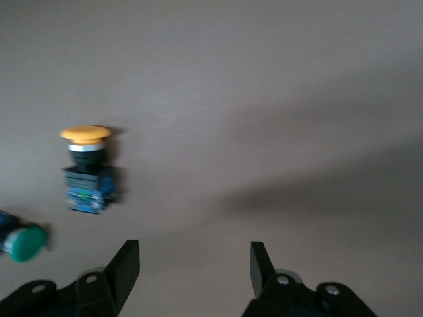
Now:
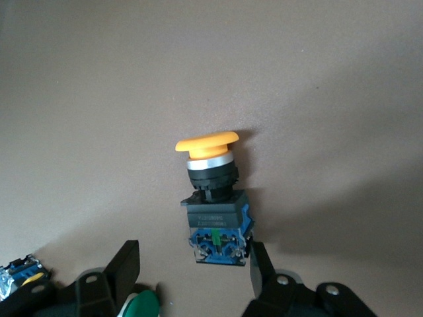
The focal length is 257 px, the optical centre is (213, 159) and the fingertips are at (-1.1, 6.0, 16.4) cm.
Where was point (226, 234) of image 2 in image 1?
[91, 194]
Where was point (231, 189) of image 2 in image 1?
[100, 166]
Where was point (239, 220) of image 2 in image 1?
[100, 186]
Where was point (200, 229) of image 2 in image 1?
[73, 188]
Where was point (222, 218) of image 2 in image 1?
[88, 184]
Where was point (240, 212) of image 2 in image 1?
[101, 182]
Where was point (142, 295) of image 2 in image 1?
[31, 230]
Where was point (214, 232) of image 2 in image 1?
[83, 192]
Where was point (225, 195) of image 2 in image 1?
[94, 169]
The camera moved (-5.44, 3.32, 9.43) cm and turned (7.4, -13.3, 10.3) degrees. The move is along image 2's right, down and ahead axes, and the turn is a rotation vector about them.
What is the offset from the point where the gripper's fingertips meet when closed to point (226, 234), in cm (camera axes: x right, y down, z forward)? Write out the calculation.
Same point in image 1: (91, 194)
Lens distortion: small
Without the rotation = (91, 194) rotated by (-7.4, 13.3, -10.3) degrees = (166, 240)
Parallax in x = 166 - 226 = -60 px
Pixels from centre = 166 - 213 = -47 px
Depth = (focal length · move right - pixels from centre · move ahead) / parallax = (257 · (-5.44) - (-47) · 9.43) / (-60) = (-1398.08 - (-443.21)) / (-60) = -954.87 / (-60) = 15.9 cm
Right of the camera = (x - centre x) · depth / focal length = (226 - 213) · 15.9 / 257 = 0.8 cm
Down from the camera = (y - centre y) · depth / focal length = (234 - 159) · 15.9 / 257 = 4.6 cm
Offset = (right, down, depth) - fingertips = (0.8, 4.6, 15.9) - (-1.1, 6.0, 16.4) = (1.9, -1.4, -0.5) cm
Between the fingers? maybe
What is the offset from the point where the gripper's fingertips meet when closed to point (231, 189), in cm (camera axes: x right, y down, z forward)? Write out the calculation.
Same point in image 1: (100, 166)
Lens distortion: small
Without the rotation = (100, 166) rotated by (-7.4, 13.3, -10.3) degrees = (170, 212)
Parallax in x = 170 - 231 = -61 px
Pixels from centre = 170 - 213 = -43 px
Depth = (focal length · move right - pixels from centre · move ahead) / parallax = (257 · (-5.44) - (-43) · 9.43) / (-61) = (-1398.08 - (-405.49)) / (-61) = -992.59 / (-61) = 16.3 cm
Right of the camera = (x - centre x) · depth / focal length = (231 - 213) · 16.3 / 257 = 1.1 cm
Down from the camera = (y - centre y) · depth / focal length = (189 - 159) · 16.3 / 257 = 1.9 cm
Offset = (right, down, depth) - fingertips = (1.1, 1.9, 16.3) - (-1.1, 6.0, 16.4) = (2.2, -4.1, -0.1) cm
Between the fingers? no
